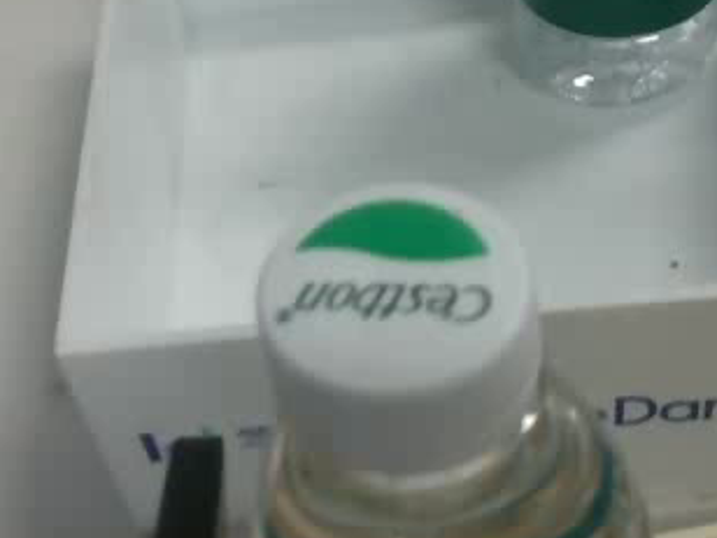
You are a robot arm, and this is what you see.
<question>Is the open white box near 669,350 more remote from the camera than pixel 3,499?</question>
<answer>nope</answer>
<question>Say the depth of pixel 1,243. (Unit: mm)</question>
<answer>~432 millimeters</answer>
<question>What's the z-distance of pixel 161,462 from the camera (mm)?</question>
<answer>~335 millimeters</answer>
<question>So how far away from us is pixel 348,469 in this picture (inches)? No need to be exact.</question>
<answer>~6 inches</answer>
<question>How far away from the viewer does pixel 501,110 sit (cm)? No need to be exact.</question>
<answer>~44 centimeters</answer>
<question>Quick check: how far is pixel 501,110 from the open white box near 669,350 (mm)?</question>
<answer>~151 millimeters</answer>
